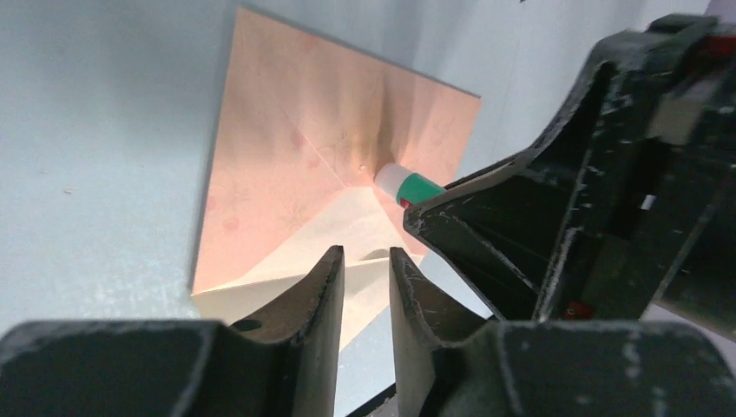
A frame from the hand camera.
camera range gap the spot at pixel x=557, y=102 over the spot at pixel x=388, y=217: 8.7 cm
camera range gap the spot at pixel x=150, y=250 over the spot at pixel x=174, y=26: 2.4 cm
camera range gap the spot at pixel x=110, y=80 over the spot at pixel x=660, y=398: 7.9 cm
the spot at pixel x=695, y=288 depth from viewpoint: 9.8 cm
